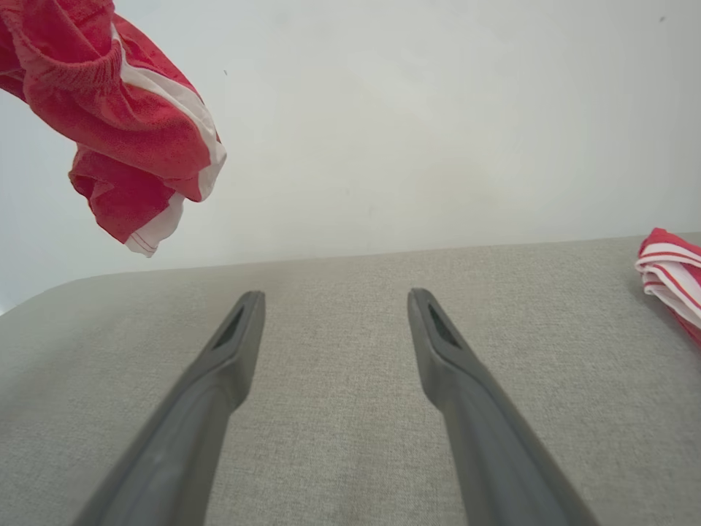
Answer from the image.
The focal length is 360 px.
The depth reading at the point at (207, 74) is 57.2 cm.
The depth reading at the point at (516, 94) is 49.5 cm.
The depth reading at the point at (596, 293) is 28.6 cm.
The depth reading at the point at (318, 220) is 63.5 cm.
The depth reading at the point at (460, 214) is 57.7 cm.
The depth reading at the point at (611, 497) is 15.3 cm.
